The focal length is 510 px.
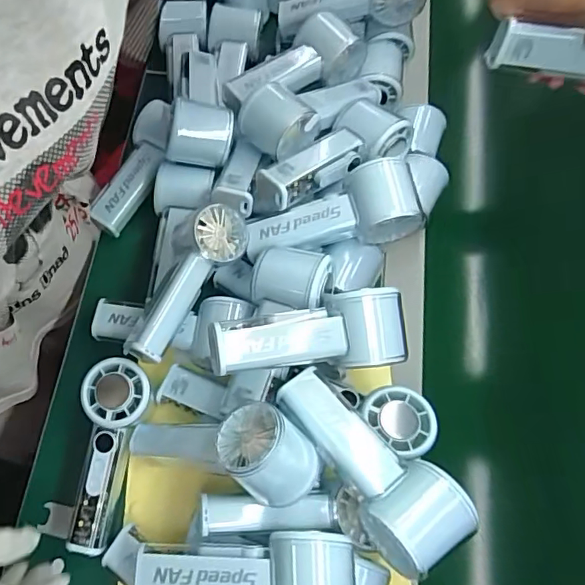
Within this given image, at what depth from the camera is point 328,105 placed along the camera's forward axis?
52.5 cm

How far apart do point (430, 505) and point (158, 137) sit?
0.418 m

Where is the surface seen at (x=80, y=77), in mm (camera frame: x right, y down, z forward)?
(-101, -100, 227)

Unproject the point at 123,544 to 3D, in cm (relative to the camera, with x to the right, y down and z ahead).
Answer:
(-13.8, 20.3, 38.9)

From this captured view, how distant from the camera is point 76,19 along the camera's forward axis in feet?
0.700

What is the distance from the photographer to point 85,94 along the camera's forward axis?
0.232 metres

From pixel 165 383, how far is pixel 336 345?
155 mm

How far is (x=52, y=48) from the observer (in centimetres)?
21.0

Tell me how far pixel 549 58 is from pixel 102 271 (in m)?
0.437

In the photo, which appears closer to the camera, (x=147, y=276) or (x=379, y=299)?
(x=379, y=299)

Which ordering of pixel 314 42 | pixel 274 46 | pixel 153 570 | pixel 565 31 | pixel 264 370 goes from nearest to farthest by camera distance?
pixel 153 570 < pixel 264 370 < pixel 565 31 < pixel 314 42 < pixel 274 46

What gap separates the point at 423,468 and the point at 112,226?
1.172 feet

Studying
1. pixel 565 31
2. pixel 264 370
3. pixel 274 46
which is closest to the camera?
pixel 264 370

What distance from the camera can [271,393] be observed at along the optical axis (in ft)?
1.347

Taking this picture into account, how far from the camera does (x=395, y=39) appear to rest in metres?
0.599

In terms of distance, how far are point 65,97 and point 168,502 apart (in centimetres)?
33.4

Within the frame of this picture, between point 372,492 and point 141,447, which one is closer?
point 372,492

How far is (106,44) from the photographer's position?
23.8cm

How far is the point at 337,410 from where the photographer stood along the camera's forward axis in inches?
15.67

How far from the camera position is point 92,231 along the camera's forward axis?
53.3 cm

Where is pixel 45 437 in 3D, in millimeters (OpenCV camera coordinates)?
(-232, 136, 440)

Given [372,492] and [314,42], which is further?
[314,42]

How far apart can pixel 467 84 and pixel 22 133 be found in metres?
1.559
